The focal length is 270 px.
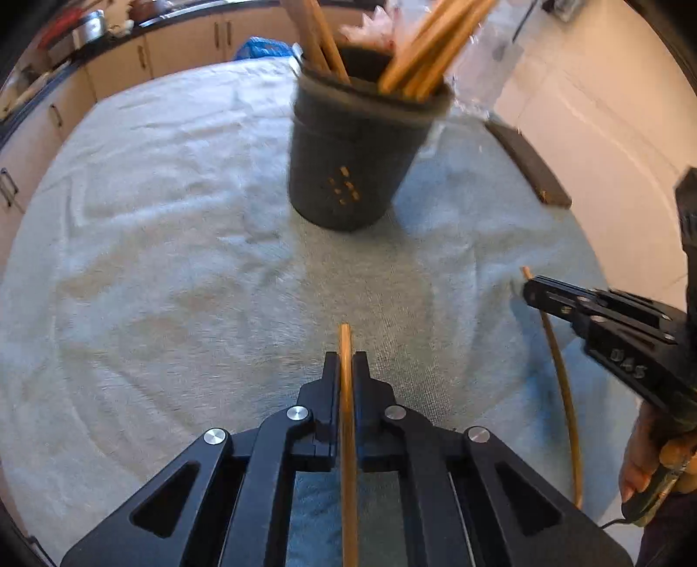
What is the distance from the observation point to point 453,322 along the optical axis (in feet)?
0.517

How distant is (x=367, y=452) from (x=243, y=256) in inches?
5.03

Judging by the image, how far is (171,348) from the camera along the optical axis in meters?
0.121

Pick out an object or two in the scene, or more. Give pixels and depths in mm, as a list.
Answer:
- dark holder (357, 148): 112 mm

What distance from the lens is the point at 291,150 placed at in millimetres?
138

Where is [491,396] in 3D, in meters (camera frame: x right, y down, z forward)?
(0.091, 0.066, 0.141)

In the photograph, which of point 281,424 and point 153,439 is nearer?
point 281,424

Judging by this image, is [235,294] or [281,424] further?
[235,294]

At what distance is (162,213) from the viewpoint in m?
0.153

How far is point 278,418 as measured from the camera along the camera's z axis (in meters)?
0.070

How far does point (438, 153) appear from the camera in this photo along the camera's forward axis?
23.4 centimetres

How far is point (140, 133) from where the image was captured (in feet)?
0.614

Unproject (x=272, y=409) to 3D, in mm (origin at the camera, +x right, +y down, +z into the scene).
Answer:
(-36, 58, 119)

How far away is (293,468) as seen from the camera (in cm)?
6.0

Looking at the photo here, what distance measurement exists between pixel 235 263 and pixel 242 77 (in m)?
0.299

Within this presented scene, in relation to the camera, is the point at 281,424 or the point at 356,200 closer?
the point at 281,424

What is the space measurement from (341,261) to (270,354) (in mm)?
69

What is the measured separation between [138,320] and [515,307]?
0.832 feet
